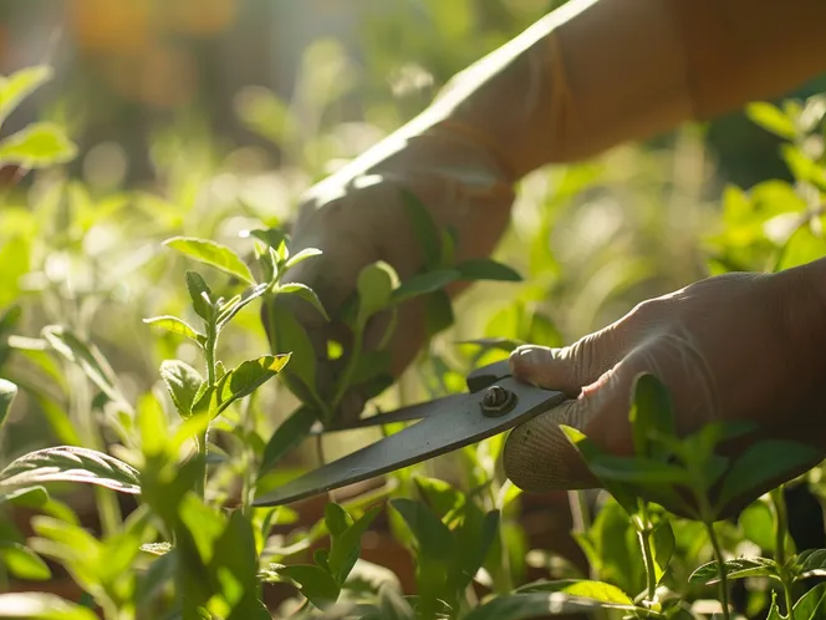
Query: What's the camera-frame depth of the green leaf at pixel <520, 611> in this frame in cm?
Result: Around 49.0 centimetres.
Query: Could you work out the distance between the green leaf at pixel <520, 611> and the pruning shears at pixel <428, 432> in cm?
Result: Around 13.0 centimetres.
